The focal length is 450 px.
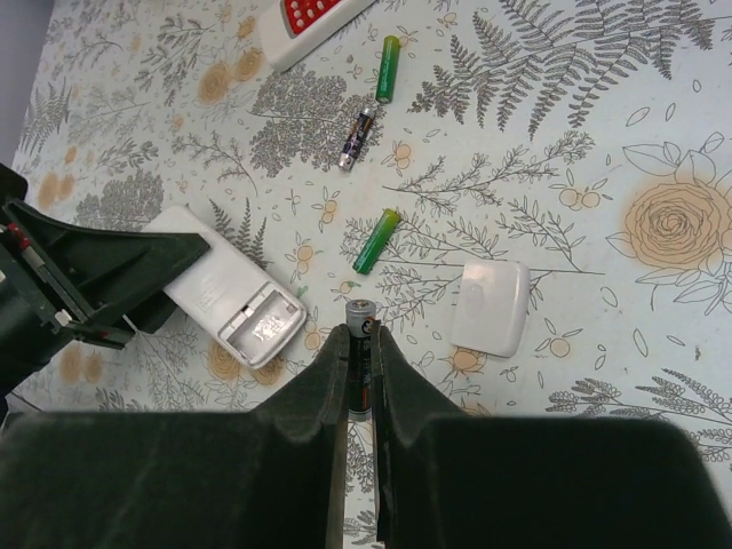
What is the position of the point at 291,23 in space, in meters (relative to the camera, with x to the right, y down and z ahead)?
(-0.056, -0.191, 0.332)

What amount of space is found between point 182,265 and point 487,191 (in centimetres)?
19.7

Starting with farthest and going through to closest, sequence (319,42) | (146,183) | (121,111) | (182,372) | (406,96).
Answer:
(121,111), (146,183), (182,372), (319,42), (406,96)

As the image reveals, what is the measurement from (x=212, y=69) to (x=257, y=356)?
0.887 feet

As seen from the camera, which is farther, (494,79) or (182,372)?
(182,372)

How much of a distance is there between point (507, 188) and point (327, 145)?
0.133m

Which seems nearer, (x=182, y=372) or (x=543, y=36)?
(x=543, y=36)

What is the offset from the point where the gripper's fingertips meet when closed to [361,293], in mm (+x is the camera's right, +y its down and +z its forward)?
(-1, -10, 134)

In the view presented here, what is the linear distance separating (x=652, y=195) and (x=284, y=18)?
282mm

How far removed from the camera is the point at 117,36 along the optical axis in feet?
1.633

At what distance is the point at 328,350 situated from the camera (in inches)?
4.68

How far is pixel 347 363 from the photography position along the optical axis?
4.33 inches

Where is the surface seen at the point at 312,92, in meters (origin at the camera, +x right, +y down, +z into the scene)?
(-0.040, -0.139, 0.332)

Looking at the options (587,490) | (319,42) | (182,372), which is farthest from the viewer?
(182,372)

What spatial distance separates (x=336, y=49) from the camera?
1.073 feet

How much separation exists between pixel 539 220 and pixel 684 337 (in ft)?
0.279

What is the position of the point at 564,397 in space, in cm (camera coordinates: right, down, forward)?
(9.6, 5.7, 21.6)

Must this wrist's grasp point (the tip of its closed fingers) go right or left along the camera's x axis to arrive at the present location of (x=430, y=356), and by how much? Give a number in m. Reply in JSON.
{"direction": "right", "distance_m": 0.038}

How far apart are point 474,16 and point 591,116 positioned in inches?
4.02

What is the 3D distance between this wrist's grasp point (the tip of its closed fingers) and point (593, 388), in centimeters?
12.9

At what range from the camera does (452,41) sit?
27.9 cm

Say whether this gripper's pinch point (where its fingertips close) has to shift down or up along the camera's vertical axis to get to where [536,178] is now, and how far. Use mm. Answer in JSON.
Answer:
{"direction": "up", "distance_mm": 73}

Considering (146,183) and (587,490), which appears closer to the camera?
(587,490)

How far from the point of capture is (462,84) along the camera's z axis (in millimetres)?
271

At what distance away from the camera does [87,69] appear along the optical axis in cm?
52.1

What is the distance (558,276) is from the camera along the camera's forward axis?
0.743ft

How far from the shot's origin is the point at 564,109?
23.8 cm
